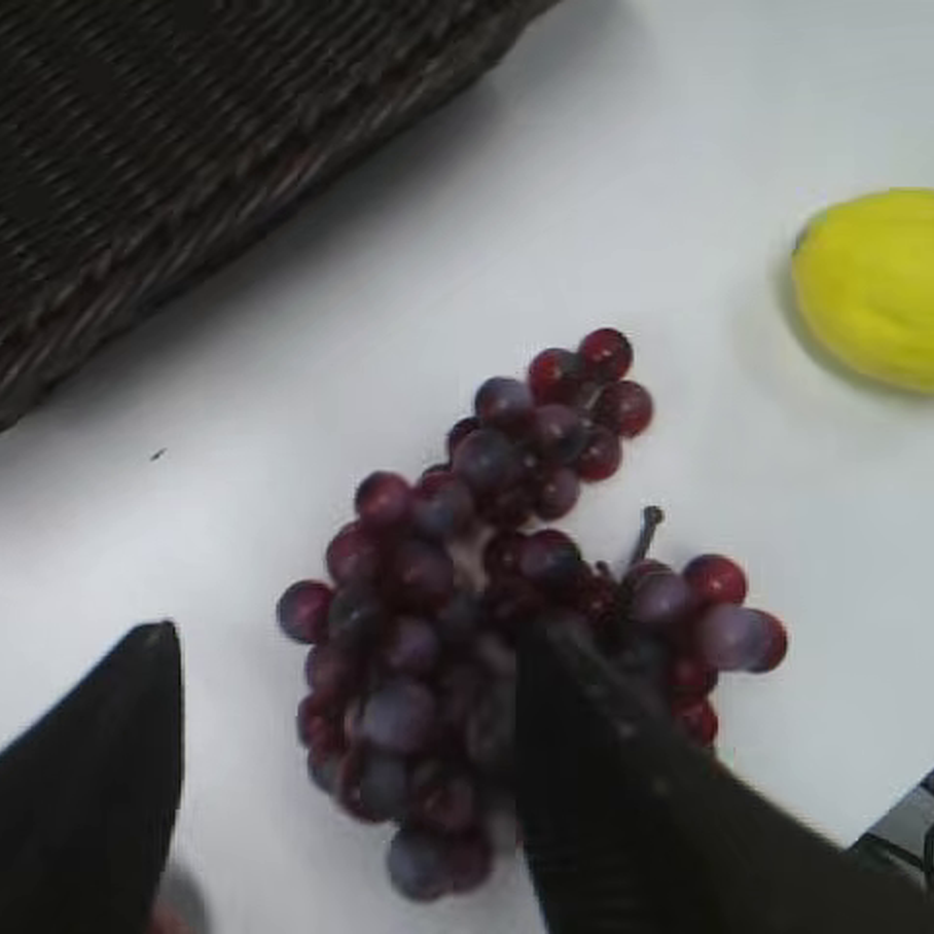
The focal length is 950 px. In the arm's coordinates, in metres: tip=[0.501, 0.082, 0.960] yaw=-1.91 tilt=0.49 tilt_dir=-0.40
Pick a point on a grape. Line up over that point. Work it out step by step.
Grape: at (524, 565)
Where the gripper would land: (322, 623)
Error right in the image: about 0.060 m
Error up in the image: about 0.017 m
Image right, in the arm's axes = (cos(yaw), sin(yaw)) = (cos(-1.91), sin(-1.91)) = (-0.333, -0.943)
Image up, in the arm's axes = (-sin(yaw), cos(yaw)) = (0.943, -0.333)
Move = error right * image right + error up * image up = 0.060 * (-0.333, -0.943) + 0.017 * (0.943, -0.333) = (-0.004, -0.062) m
Goal = tip + move = (0.501, 0.082) + (-0.004, -0.062) = (0.497, 0.020) m
Length of the move = sqrt((-0.004)^2 + (-0.062)^2) = 0.062 m
Lined up before the move (within 0.02 m)? 0.062 >= 0.02, so no
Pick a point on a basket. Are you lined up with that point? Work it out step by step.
Basket: at (0, 195)
Where the gripper would land: (322, 623)
Error right in the image: about -0.112 m
Error up in the image: about 0.142 m
Image right, in the arm's axes = (cos(yaw), sin(yaw)) = (cos(-1.91), sin(-1.91)) = (-0.333, -0.943)
Image up, in the arm's axes = (-sin(yaw), cos(yaw)) = (0.943, -0.333)
Move = error right * image right + error up * image up = -0.112 * (-0.333, -0.943) + 0.142 * (0.943, -0.333) = (0.171, 0.058) m
Goal = tip + move = (0.501, 0.082) + (0.171, 0.058) = (0.672, 0.140) m
Length of the move = sqrt(0.171^2 + 0.058^2) = 0.181 m
Lined up (within 0.02 m)? 0.181 >= 0.02, so no
